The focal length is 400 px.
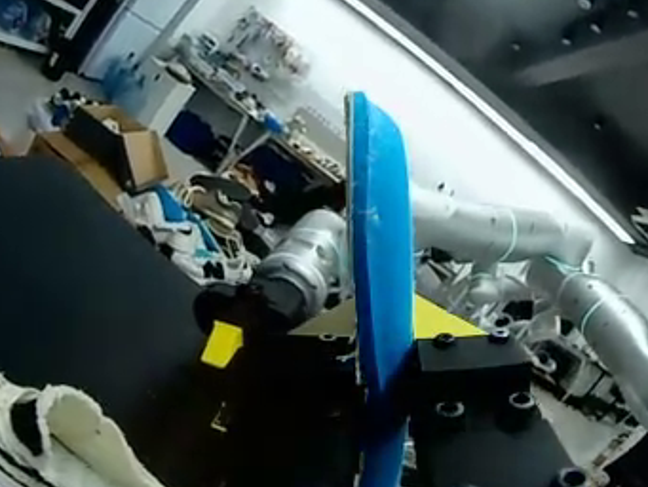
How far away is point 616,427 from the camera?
14.147 feet

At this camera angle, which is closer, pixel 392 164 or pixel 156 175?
pixel 392 164

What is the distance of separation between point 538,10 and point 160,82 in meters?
3.660

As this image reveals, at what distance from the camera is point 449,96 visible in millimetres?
4580

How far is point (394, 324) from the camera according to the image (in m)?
0.087

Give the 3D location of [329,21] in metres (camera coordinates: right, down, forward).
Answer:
(0.004, -2.706, 4.427)

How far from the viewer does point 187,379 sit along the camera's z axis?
508 mm

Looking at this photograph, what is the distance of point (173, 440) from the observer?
1.315 ft

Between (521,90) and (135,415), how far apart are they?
16.288ft

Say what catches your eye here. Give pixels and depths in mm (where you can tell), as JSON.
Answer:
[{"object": "shoe", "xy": [46, 449]}, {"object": "insole", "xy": [382, 257], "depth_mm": 85}]

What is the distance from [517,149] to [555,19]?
2.046 meters

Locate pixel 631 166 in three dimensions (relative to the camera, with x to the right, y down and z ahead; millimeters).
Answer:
(4020, -816, 4095)

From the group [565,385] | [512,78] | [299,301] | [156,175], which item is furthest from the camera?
[565,385]

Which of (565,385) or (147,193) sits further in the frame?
(565,385)

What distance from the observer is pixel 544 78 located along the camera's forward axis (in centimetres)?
353.6

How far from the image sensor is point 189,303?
0.665 meters

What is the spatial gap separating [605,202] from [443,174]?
2.285 metres

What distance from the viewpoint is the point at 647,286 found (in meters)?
4.768
